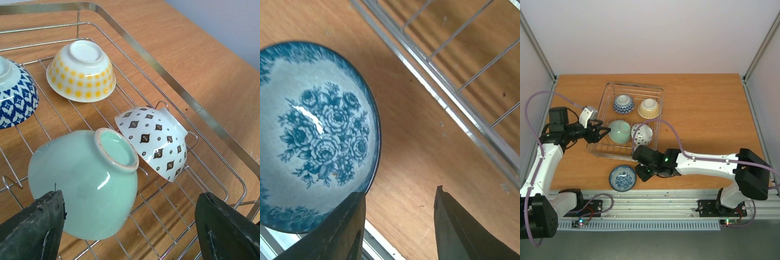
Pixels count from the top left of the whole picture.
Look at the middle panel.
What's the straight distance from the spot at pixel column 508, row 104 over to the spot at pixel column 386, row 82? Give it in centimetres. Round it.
It's about 9 cm.
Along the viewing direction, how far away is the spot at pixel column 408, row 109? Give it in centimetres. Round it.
17 cm.
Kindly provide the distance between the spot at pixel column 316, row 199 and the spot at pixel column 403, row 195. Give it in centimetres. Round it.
My estimate is 7 cm.
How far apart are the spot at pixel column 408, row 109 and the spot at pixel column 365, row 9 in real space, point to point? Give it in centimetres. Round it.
I'd say 9 cm.
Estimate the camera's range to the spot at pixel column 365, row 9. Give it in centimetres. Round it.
18 cm or so.
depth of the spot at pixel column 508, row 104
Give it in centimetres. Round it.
15 cm from the camera.
